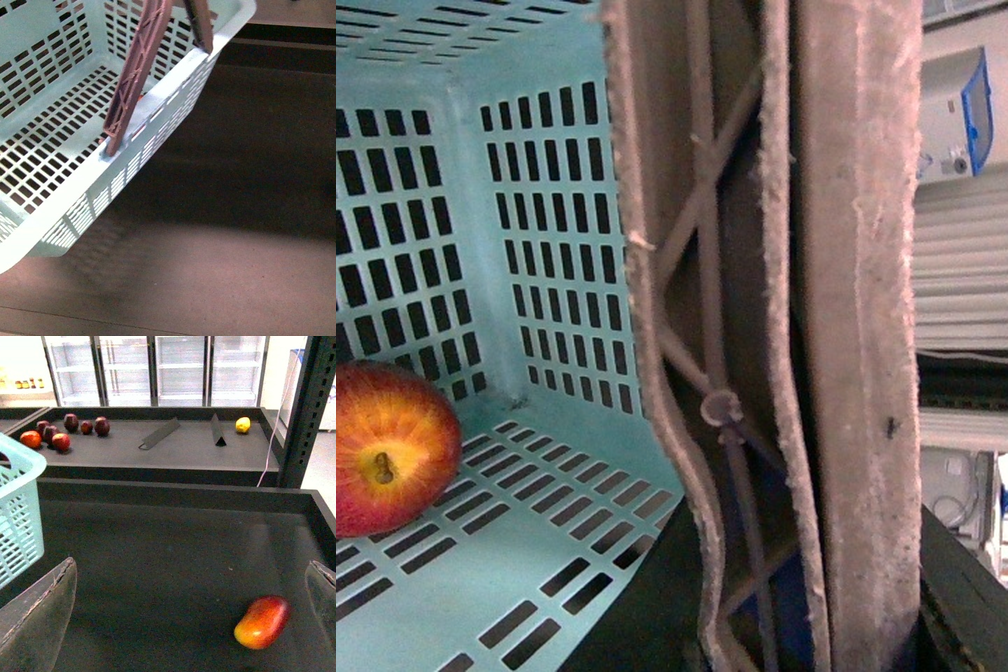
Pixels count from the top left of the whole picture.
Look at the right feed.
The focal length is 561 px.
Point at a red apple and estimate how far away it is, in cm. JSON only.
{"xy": [366, 450], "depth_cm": 23.5}
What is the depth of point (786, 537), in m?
0.070
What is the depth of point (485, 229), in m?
0.322
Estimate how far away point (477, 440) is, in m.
0.327
